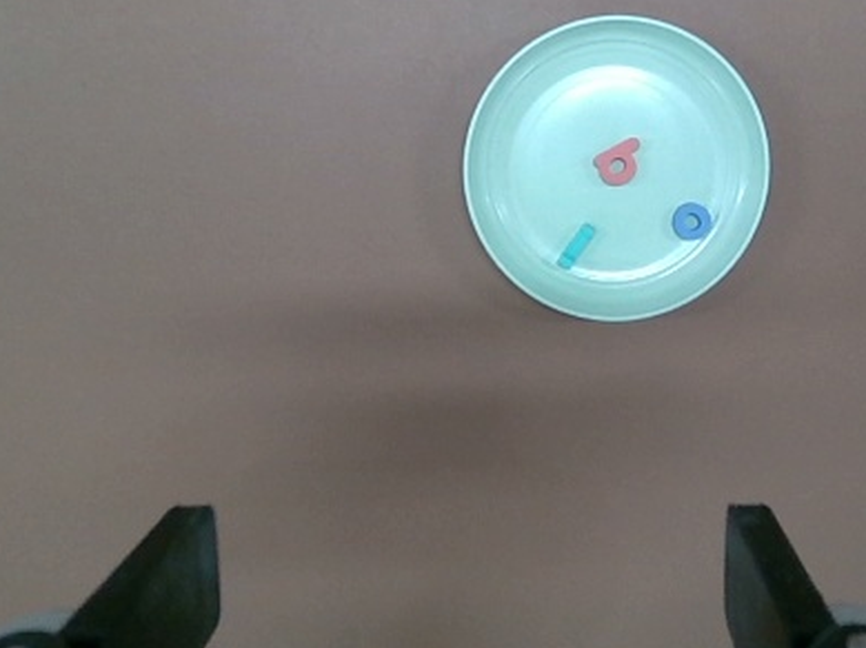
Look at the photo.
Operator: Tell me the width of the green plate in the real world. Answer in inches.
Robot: 7.7
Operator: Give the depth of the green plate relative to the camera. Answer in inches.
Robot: 22.8
